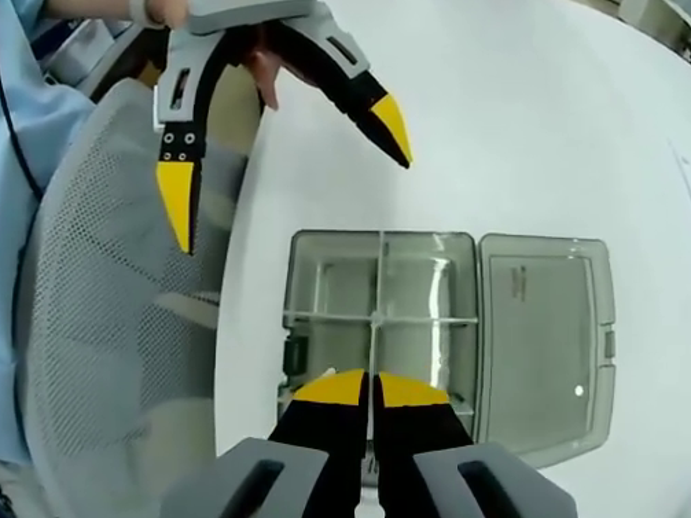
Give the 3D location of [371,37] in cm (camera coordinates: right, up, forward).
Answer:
(2.8, 29.1, 30.2)

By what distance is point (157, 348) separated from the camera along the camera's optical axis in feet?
0.72

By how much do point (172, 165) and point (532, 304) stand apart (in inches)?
8.99

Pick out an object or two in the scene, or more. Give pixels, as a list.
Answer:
- clear divider (377,280)

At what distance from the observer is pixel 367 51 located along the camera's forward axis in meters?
0.29

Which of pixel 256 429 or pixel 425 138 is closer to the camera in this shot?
pixel 256 429

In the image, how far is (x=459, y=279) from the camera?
0.606ft

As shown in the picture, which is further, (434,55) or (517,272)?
(434,55)

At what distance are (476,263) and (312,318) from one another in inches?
4.78

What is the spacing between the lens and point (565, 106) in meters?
0.23

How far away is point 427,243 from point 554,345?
0.376 ft

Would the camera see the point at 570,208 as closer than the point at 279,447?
No

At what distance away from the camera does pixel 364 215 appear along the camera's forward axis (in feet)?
0.75

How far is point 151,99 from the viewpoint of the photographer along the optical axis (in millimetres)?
177

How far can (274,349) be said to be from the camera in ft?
0.70

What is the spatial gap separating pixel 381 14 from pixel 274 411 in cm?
51.0

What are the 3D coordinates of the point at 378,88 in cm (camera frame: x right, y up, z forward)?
(1.9, 10.7, 16.0)

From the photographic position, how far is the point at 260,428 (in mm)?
196
